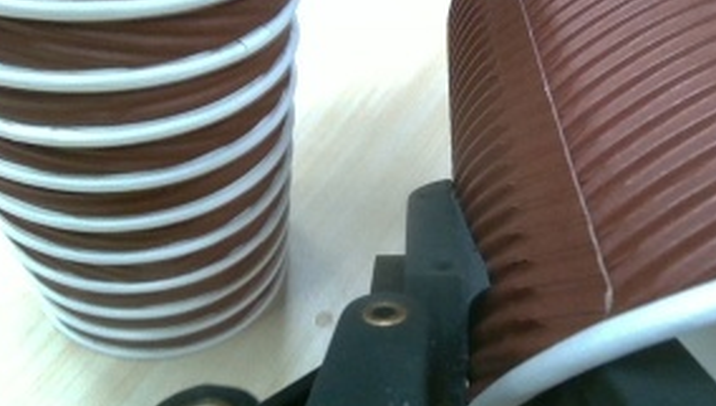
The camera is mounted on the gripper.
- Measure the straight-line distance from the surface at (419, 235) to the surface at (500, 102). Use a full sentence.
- The surface at (419, 235) and the surface at (500, 102) are 3 cm apart.
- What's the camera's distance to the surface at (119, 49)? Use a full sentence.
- Measured from the camera, the surface at (119, 49) is 10 cm away.
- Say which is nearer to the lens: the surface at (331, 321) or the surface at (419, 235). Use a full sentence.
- For the surface at (331, 321) versus the surface at (419, 235), closer to the camera is the surface at (419, 235).
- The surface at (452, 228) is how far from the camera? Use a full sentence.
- The distance between the lens and the surface at (452, 228) is 9 cm.
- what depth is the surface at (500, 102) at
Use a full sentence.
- Relative to the camera, the surface at (500, 102) sits at a depth of 10 cm.
